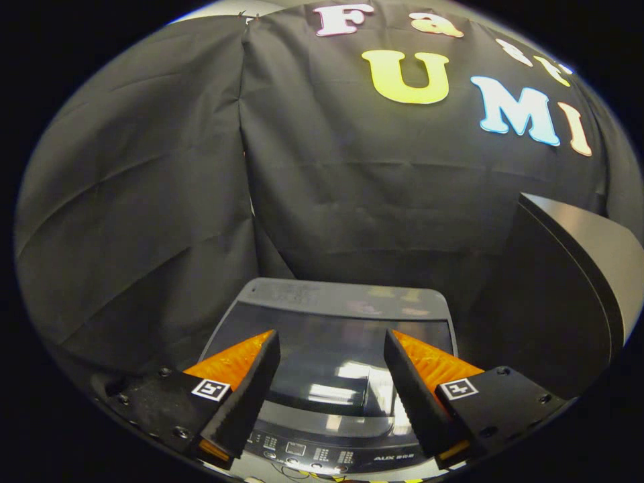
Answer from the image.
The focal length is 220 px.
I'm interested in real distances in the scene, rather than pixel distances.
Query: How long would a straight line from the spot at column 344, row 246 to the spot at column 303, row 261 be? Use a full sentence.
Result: The segment joining the spot at column 344, row 246 and the spot at column 303, row 261 has a length of 14.5 cm.
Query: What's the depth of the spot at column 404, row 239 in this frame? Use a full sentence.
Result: Relative to the camera, the spot at column 404, row 239 sits at a depth of 61.3 cm.
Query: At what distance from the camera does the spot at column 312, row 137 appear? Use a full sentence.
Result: The picture puts the spot at column 312, row 137 at a depth of 53.6 cm.
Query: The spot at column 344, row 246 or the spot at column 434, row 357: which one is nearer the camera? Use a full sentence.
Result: Between the spot at column 344, row 246 and the spot at column 434, row 357, the one closer to the camera is the spot at column 434, row 357.
